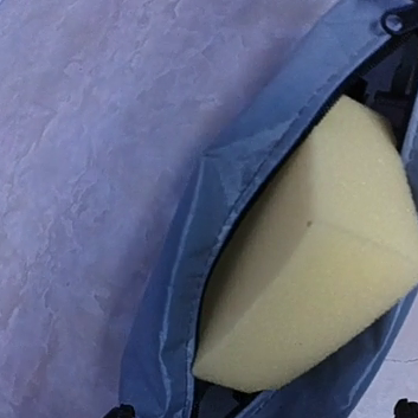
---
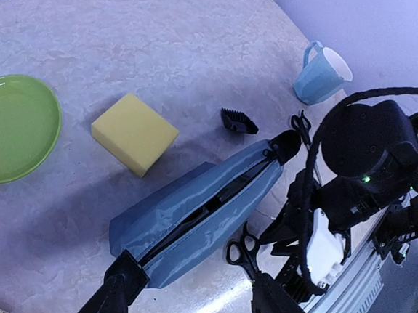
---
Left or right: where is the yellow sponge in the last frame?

Left

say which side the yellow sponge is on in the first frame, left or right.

Right

